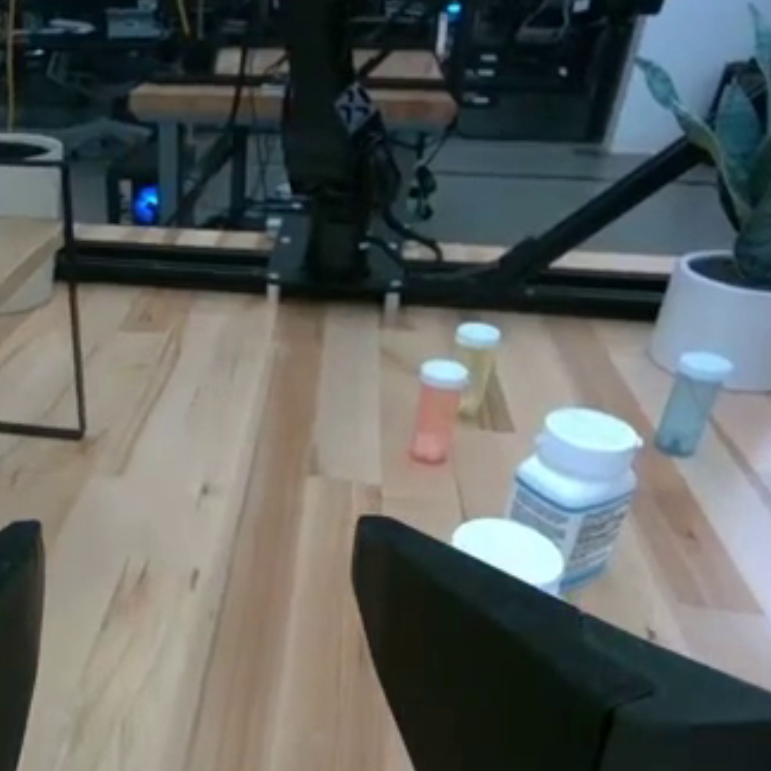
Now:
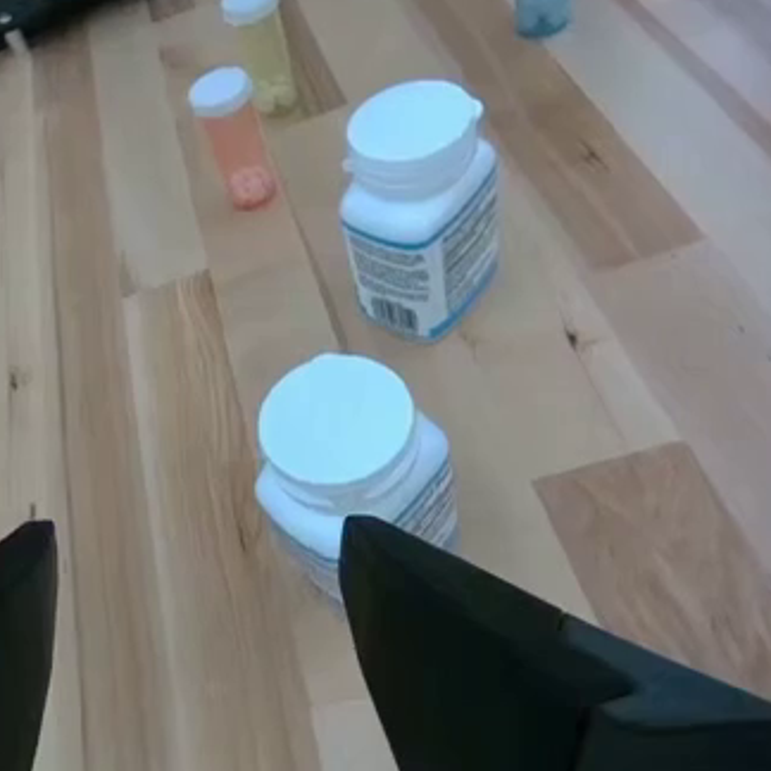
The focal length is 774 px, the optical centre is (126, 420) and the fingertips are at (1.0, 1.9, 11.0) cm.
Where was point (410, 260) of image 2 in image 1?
[557, 519]
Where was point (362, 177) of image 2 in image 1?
[545, 450]
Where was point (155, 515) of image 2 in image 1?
[295, 611]
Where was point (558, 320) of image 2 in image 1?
[642, 619]
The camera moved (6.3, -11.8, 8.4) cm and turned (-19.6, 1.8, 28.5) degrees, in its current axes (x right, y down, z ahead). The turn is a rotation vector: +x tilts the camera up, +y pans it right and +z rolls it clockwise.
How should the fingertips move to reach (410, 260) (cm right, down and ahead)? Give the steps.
Match in image 1: (557, 519)
Lens distortion: small
With the camera's turn undone = (557, 519) rotated by (19.6, -1.8, -28.5) degrees = (480, 38)
Parallax in y = 38 − 260 = -222 px
Pixels from centre = 38 − 420 = -382 px
Depth = (focal length × move down − pixels from centre × move ahead) ÷ parallax = (774 × (-11.8) − (-382) × 8.4) ÷ (-222) = (-9133.2 − (-3208.8)) ÷ (-222) = -5924.4 ÷ (-222) = 26.7 cm
Right of the camera = (x − centre x) × depth ÷ focal length = (410 − 126) × 26.7 ÷ 774 = 9.8 cm
Down from the camera = (y − centre y) × depth ÷ focal length = (260 − 420) × 26.7 ÷ 774 = -5.5 cm
Offset = (right, down, depth) − fingertips = (9.8, -5.5, 26.7) − (1.0, 1.9, 11.0) = (8.8, -7.4, 15.7) cm
Between the fingers? no
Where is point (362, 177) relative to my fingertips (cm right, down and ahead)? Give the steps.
Match in image 1: (545, 450)
Lens distortion: small
With the camera's turn undone = (545, 450) rotated by (19.6, -1.8, -28.5) degrees = (445, -29)
Parallax in y = -29 − 177 = -206 px
Pixels from centre = -29 − 420 = -449 px
Depth = (focal length × move down − pixels from centre × move ahead) ÷ parallax = (774 × (-11.8) − (-449) × 8.4) ÷ (-206) = (-9133.2 − (-3771.6)) ÷ (-206) = -5361.6 ÷ (-206) = 26.0 cm
Right of the camera = (x − centre x) × depth ÷ focal length = (362 − 126) × 26.0 ÷ 774 = 7.9 cm
Down from the camera = (y − centre y) × depth ÷ focal length = (177 − 420) × 26.0 ÷ 774 = -8.2 cm
Offset = (right, down, depth) − fingertips = (7.9, -8.2, 26.0) − (1.0, 1.9, 11.0) = (6.9, -10.1, 15.0) cm
Between the fingers? no
